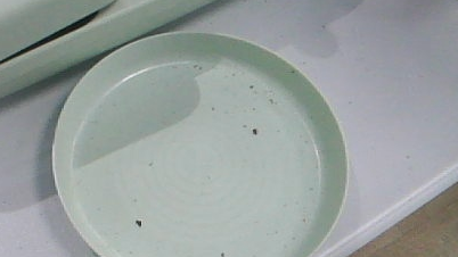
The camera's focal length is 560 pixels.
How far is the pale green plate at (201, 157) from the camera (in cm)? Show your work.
Physical span ≈ 18.7 cm
Opposite edges: (53, 154), (347, 168)
Apparent span = √((347 - 53)² + (168 - 154)²) = 294 px
Distance = focal length · physical span / apparent span = 560 · 18.7 / 294 = 35.6 cm
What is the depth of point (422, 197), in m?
0.38
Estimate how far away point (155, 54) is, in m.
0.39
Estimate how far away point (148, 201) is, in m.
0.36
